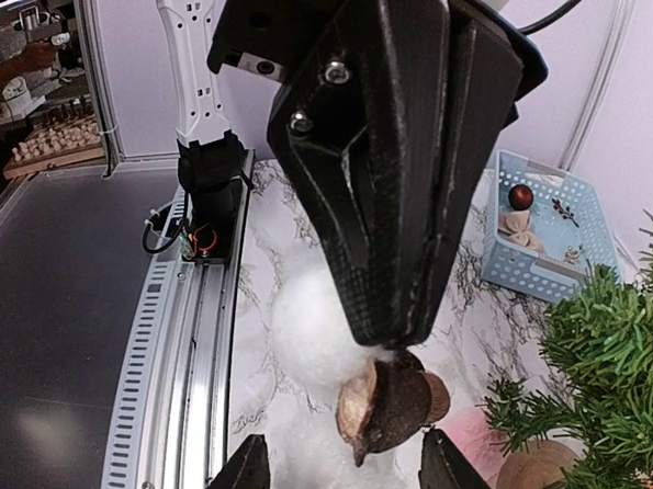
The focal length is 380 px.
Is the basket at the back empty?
No, it has a few items in it.

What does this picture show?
It shows a black robot gripper with a brown pod-like object at its tip, near green pine-like branches and a light blue basket of small decorations.

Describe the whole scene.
A black robot gripper reaches down over a white marbled surface and holds a dark brown, pod-like object with a paler open side. White fluffy material lies behind it, with green artificial-looking branches on the right and a light blue basket holding a few small decorations further back. On the left are a metal rail, a white and black robot arm, and a dark grey surface.

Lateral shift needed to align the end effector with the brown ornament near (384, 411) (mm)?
right by 8

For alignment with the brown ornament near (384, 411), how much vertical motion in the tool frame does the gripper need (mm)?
up by 26

